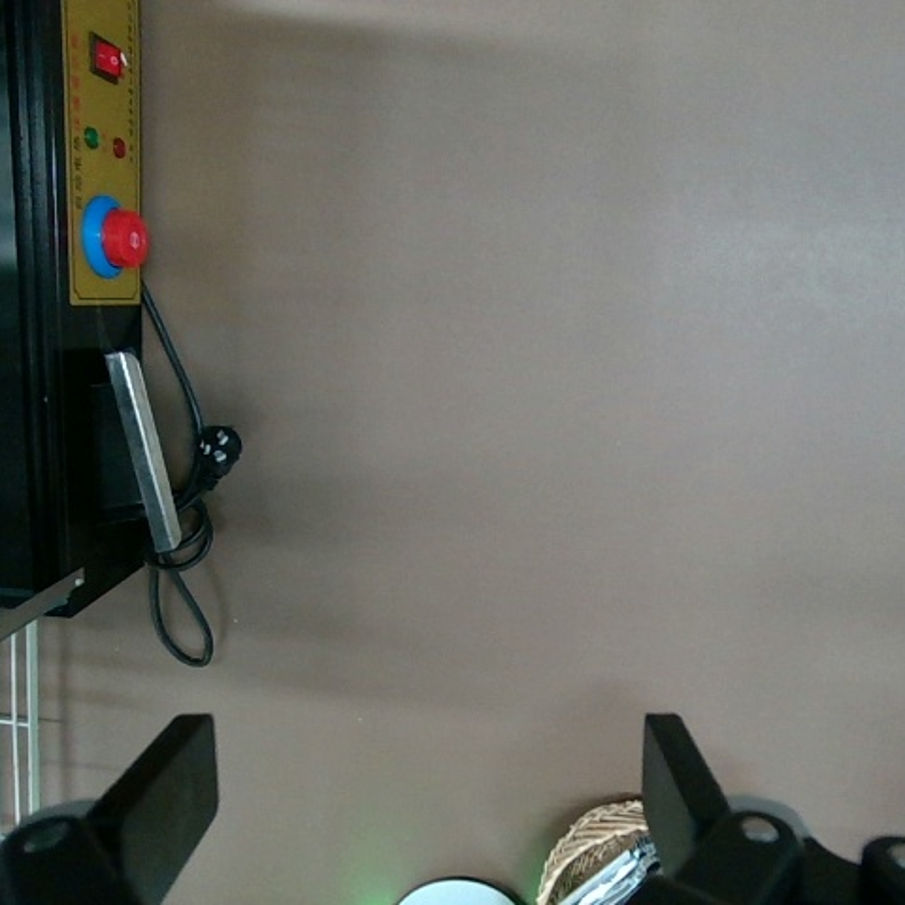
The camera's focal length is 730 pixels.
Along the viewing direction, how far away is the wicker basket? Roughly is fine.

Its depth is about 65 cm.

